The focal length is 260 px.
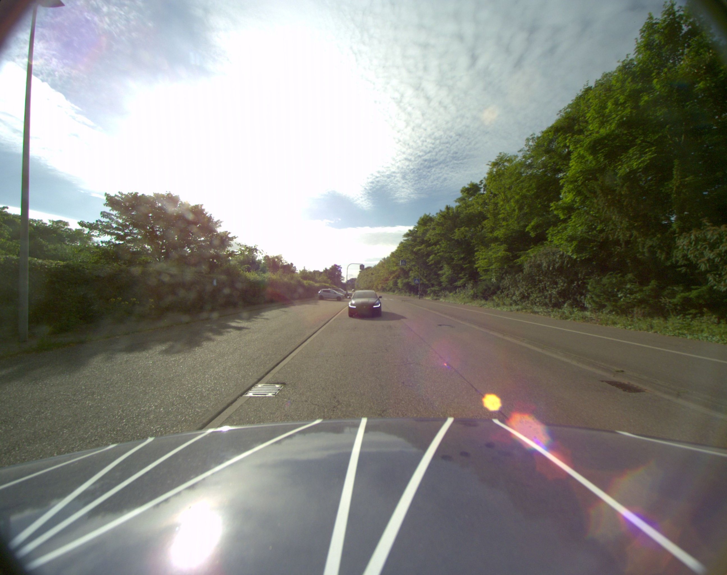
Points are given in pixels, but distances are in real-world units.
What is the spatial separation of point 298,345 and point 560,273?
14.3 m

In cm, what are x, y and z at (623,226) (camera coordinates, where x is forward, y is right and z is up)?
(888, 898, 221)

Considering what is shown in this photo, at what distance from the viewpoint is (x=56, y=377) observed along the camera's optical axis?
185 inches

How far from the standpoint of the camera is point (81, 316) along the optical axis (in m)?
8.07

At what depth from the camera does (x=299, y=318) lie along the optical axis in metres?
14.0

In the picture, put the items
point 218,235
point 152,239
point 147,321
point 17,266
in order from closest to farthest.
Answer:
point 17,266, point 147,321, point 152,239, point 218,235

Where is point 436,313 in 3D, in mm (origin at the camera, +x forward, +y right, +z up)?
(19113, 5345, -1746)

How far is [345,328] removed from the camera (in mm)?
10969

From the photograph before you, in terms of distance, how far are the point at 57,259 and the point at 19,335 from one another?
27245 mm

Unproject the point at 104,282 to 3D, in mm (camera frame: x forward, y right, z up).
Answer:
(8577, -8749, 283)

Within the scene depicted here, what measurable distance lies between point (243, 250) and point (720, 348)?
1425 inches

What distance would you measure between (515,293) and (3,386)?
22.5 m

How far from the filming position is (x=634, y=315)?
9822 millimetres

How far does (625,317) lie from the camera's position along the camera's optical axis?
9742 millimetres

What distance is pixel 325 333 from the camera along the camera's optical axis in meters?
10.1

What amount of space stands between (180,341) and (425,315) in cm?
1466

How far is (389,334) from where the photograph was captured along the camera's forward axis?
10.2 m

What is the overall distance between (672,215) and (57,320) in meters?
18.6

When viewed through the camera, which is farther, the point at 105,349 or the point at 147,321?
the point at 147,321

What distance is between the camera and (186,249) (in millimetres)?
22747

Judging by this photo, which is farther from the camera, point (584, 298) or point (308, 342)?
point (584, 298)

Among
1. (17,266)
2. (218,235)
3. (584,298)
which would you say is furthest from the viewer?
(218,235)

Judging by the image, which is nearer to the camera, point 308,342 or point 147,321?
point 308,342
